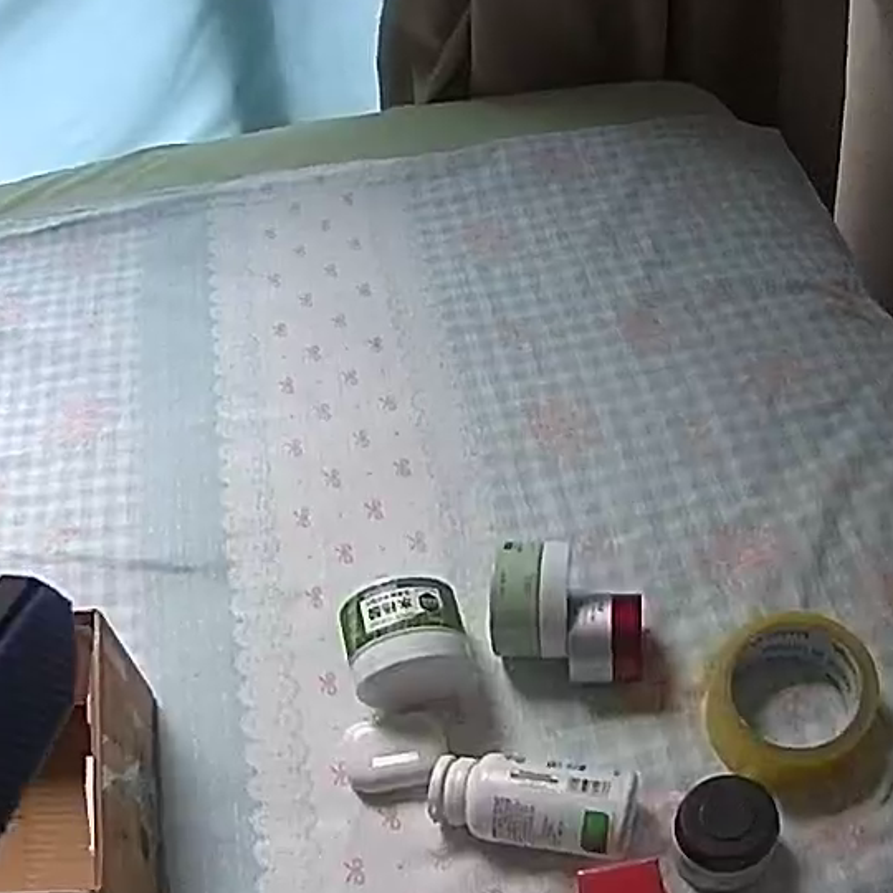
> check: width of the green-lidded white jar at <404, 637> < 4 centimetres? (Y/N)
N
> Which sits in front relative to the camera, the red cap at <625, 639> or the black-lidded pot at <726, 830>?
the black-lidded pot
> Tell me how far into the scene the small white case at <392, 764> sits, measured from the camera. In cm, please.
about 51.6 centimetres
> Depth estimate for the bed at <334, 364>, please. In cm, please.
about 75.9 centimetres
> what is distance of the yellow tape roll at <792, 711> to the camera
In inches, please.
about 20.9 inches
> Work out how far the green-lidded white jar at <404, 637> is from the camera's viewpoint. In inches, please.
about 20.7 inches
